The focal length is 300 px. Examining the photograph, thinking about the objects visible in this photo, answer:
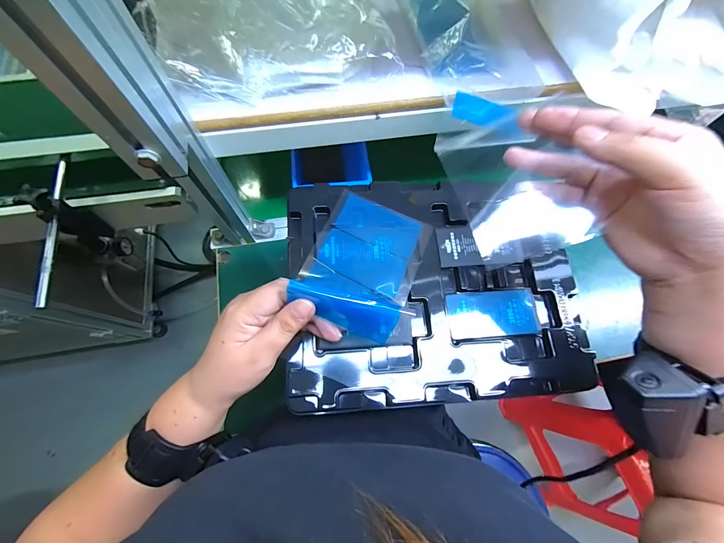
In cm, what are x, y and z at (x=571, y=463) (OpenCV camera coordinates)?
(74.7, 68.2, 108.4)

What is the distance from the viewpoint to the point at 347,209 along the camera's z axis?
12.20 inches

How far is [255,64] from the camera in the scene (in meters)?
0.32

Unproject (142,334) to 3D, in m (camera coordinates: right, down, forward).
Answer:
(-0.752, 0.215, 1.039)

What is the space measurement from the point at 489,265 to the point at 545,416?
3.287 ft

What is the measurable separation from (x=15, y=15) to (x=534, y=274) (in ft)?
1.33

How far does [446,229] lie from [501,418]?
1.18m

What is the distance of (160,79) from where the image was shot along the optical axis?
266 mm

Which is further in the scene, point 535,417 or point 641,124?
point 535,417

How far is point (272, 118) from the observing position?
35.4cm

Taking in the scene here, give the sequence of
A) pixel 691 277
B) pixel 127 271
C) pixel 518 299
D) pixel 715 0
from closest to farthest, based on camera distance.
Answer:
pixel 691 277
pixel 518 299
pixel 715 0
pixel 127 271

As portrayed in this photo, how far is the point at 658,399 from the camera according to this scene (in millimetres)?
173

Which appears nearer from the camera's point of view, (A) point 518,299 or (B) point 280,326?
(B) point 280,326

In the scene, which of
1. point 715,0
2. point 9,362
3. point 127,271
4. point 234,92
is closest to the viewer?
point 234,92

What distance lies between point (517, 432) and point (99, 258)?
4.895ft

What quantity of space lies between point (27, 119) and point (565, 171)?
1.55 m

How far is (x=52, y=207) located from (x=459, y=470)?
588 millimetres

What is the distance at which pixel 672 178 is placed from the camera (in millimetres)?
162

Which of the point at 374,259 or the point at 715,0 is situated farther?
the point at 715,0

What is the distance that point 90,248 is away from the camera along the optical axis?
0.87m

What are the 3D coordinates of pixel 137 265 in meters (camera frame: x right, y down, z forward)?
(-0.775, -0.019, 1.049)

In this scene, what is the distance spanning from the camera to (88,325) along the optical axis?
81.9cm

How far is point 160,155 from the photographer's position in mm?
261
